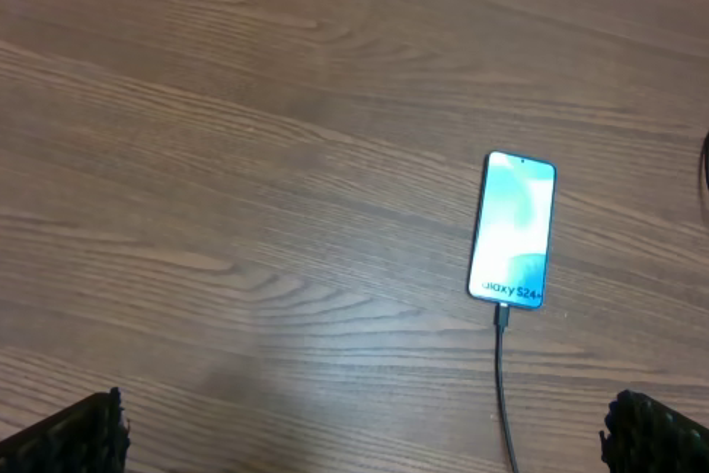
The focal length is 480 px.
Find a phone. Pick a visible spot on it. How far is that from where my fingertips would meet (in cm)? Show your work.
Where the fingertips would meet: pixel (347, 421), depth ≈ 9.5 cm
Phone: pixel (517, 192), depth ≈ 48.6 cm
Forward = object depth - fingertip depth = 48.6 - 9.5 = 39.1 cm
Right of the fingertips ≈ 17.1 cm
Down from the fingertips ≈ -9.6 cm
Straight-line distance = √(forward² + right² + down²) = √(39.1² + 17.1² + (-9.6)²) = 43.7 cm
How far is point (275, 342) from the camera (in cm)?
43.6
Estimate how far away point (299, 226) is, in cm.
46.3
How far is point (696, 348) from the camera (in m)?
0.479
